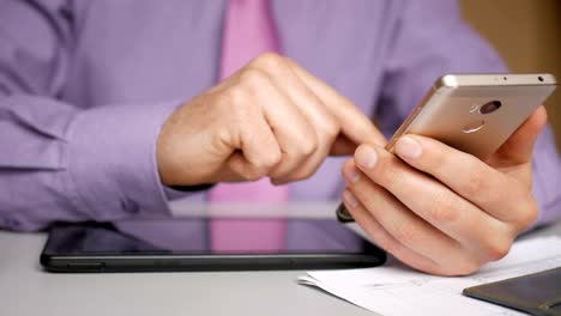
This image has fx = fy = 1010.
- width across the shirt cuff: 6.3cm
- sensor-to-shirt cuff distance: 72.9cm
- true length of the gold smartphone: 13.9cm
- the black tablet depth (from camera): 65.3cm
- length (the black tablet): 21.6cm
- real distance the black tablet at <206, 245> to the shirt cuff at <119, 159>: 11.6cm
